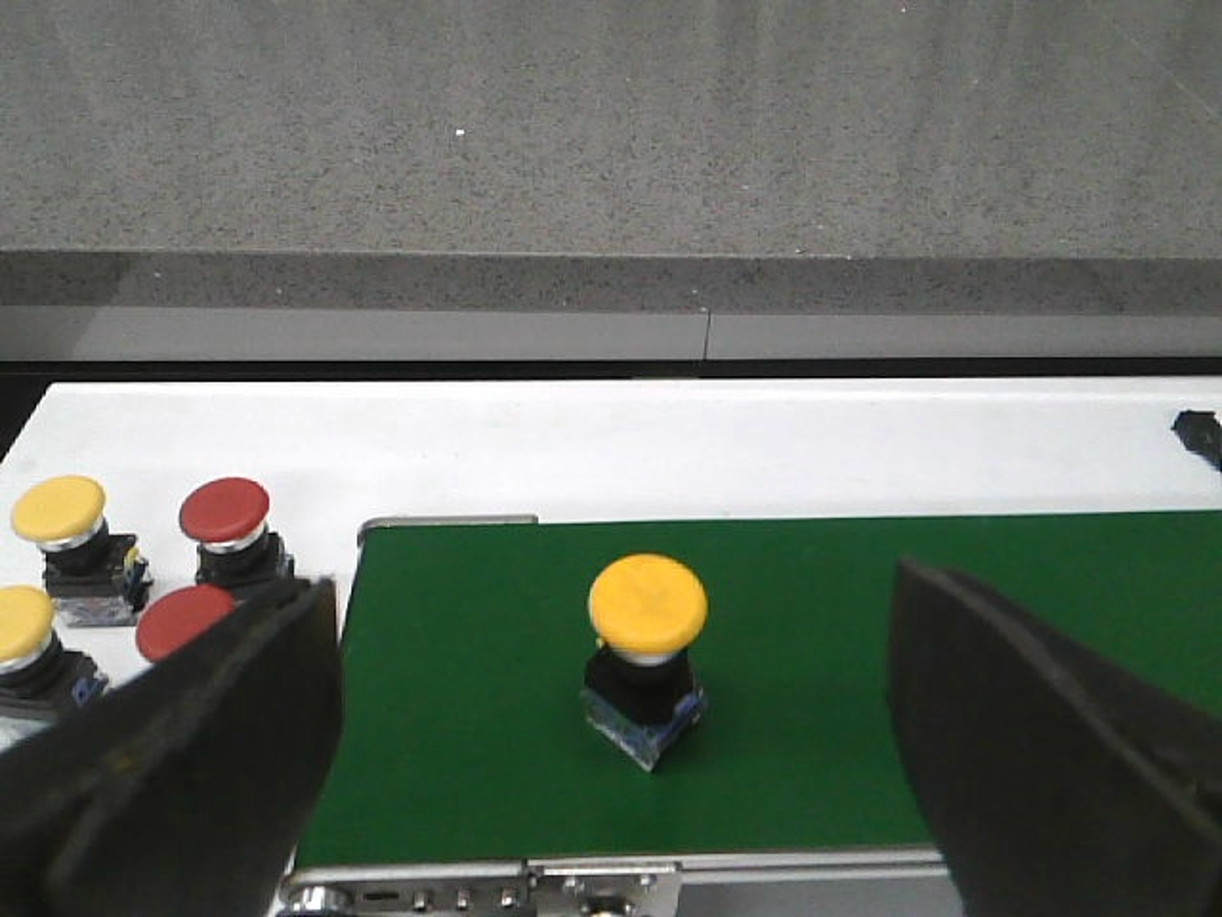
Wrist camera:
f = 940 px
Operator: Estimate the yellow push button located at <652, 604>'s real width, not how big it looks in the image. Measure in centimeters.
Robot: 3.8 centimetres
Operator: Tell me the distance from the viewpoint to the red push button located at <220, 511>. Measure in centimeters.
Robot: 41.8 centimetres
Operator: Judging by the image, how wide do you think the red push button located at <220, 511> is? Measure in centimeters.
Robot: 3.7 centimetres
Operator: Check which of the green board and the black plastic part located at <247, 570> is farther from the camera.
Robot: The black plastic part
